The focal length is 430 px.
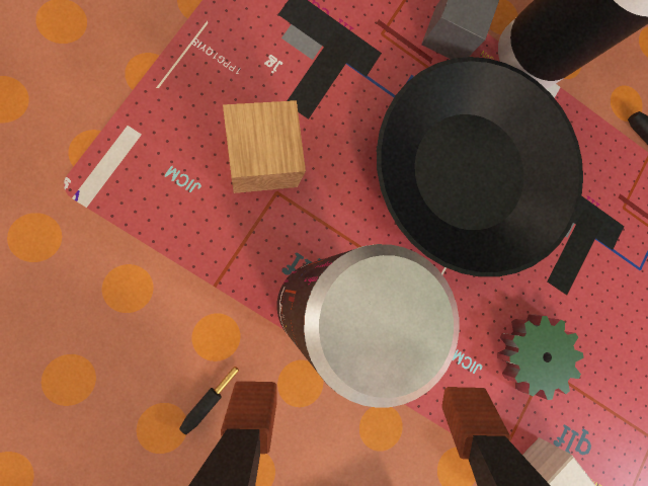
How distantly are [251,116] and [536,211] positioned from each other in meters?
0.20

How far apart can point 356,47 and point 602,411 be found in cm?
30.1

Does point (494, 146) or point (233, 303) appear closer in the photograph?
point (233, 303)

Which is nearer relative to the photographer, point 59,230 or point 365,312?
point 365,312

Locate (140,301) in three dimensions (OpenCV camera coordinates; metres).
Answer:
(-0.107, 0.034, 0.251)

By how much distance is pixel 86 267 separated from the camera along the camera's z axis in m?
0.25

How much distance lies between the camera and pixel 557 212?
0.937ft

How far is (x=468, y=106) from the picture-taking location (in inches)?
11.52

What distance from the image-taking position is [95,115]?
0.841 ft

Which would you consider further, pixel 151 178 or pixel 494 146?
pixel 494 146

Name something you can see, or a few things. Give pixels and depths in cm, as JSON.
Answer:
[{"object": "block", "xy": [556, 465], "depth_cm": 25.7}, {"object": "gear", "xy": [540, 355], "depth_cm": 27.6}, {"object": "plate", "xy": [479, 167], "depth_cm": 29.2}, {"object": "cube", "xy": [264, 146], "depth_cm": 23.1}, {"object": "can", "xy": [373, 323], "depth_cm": 13.6}, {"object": "plug", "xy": [206, 404], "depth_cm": 24.4}]

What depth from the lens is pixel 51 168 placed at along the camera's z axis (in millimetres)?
249

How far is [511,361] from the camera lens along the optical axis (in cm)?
27.3

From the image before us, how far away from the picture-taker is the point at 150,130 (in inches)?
10.25

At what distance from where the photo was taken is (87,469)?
0.24 meters

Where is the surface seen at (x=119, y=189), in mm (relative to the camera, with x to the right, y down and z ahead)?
(-121, -31, 254)

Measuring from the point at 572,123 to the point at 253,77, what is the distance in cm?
23.0

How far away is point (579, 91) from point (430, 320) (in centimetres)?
27.3
